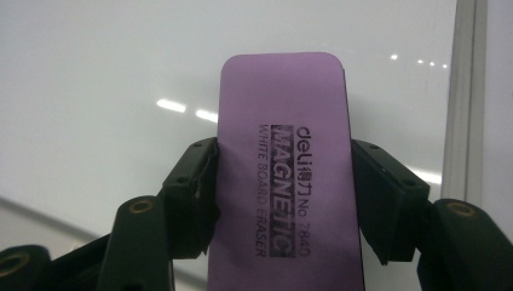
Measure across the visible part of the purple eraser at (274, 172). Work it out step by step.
True size ≈ 4.3 cm
Edge pixels: (218, 172), (351, 172)
Size in pixels = 351 − 218 = 133 px
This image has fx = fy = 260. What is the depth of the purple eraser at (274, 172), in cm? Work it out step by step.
Depth = focal length × true size / size in pixels = 260 × 4.3 / 133 = 8.4 cm
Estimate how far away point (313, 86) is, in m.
0.091
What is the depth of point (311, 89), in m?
0.091
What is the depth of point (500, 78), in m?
0.162
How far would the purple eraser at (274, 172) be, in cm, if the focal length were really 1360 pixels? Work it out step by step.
Depth = focal length × true size / size in pixels = 1360 × 4.3 / 133 = 44.0 cm
